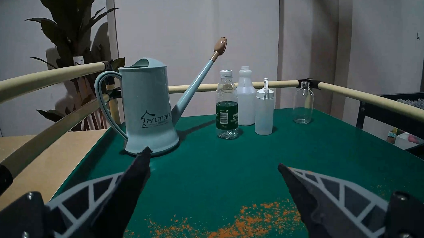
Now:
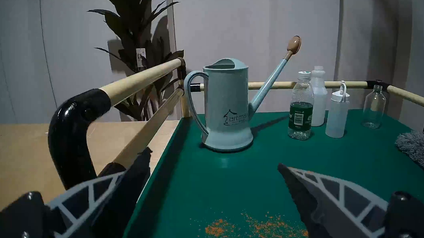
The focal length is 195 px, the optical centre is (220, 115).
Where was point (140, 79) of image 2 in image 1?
[34, 79]
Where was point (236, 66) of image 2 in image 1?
[150, 65]
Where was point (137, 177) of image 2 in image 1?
on the gripper
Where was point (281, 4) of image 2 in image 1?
[223, 11]
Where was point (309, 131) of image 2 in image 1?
[237, 129]
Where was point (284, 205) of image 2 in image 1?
[195, 207]
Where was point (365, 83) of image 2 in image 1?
[297, 82]
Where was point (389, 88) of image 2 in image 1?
[319, 85]
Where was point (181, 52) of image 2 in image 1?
[122, 59]
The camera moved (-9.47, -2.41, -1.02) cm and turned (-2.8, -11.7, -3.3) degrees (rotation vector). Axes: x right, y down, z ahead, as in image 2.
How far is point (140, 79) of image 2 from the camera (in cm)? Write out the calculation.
Same point in image 1: (34, 79)
Lens distortion: too large to triangulate
Depth: about 30.9 cm
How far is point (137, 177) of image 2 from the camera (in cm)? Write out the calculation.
Same point in image 1: it moves with the camera, so can't triangulate
Depth: about 9.5 cm
